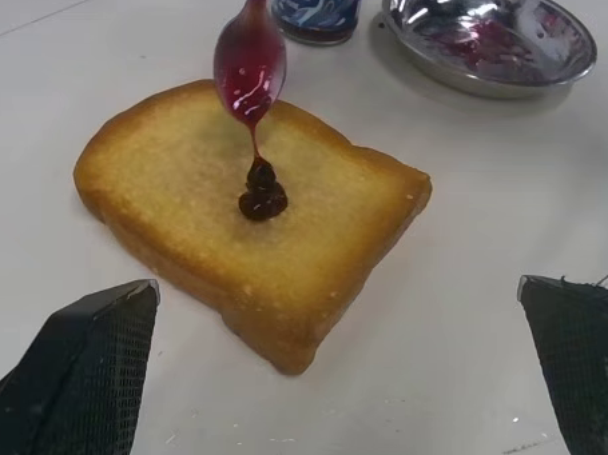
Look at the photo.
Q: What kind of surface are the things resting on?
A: They are resting on a plain white surface with a few small marks on it.
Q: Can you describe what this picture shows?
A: A spoon drips dark red jam onto a slice of toasted-looking bread, with a shiny metal dish and part of a blue patterned container behind it and dark gripper fingers at the sides.
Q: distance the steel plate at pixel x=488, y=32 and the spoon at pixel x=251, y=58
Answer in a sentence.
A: distance from the steel plate at pixel x=488, y=32 to the spoon at pixel x=251, y=58 is roughly 24.7 cm
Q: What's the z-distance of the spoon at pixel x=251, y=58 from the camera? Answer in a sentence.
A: The spoon at pixel x=251, y=58 lies at roughly 19.8 cm from the camera.
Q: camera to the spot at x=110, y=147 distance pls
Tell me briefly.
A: The depth of the spot at x=110, y=147 is 23.0 cm.
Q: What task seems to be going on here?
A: Putting jam on bread
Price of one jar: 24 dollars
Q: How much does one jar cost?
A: One jar costs 24 dollars.
